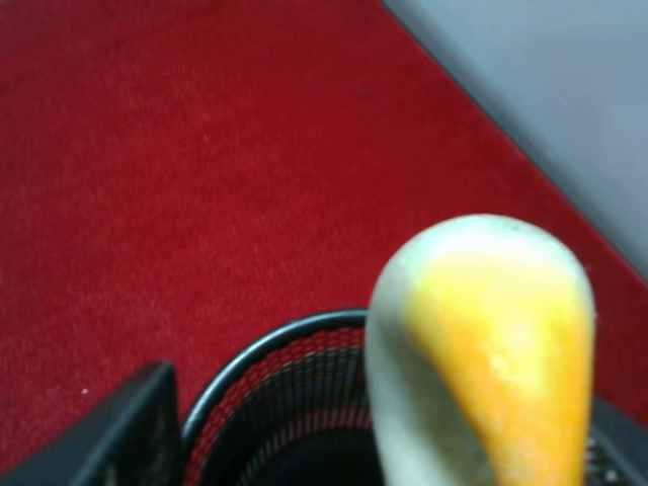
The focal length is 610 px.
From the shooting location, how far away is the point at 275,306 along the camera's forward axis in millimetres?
253

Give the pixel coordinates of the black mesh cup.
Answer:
(268, 349)

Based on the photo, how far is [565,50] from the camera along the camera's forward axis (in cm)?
27.3

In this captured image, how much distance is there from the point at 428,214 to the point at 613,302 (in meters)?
0.085

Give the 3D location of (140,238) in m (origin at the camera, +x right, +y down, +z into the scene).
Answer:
(-0.080, -0.002, 0.267)

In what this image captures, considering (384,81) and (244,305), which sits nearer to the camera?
(244,305)

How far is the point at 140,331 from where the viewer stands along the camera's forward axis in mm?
246

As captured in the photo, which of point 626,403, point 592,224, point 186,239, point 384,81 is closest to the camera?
point 626,403

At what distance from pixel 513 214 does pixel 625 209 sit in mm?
48

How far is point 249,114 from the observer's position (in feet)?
1.003

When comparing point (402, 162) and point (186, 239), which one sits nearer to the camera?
point (186, 239)

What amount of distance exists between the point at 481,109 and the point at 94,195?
7.58 inches

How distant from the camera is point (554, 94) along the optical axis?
28.9 centimetres

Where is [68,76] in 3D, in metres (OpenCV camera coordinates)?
(-0.130, -0.085, 0.314)

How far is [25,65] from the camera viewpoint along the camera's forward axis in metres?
0.317

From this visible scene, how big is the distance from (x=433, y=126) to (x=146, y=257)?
0.151m

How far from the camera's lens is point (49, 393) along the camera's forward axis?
0.232 metres

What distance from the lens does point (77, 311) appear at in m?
0.249
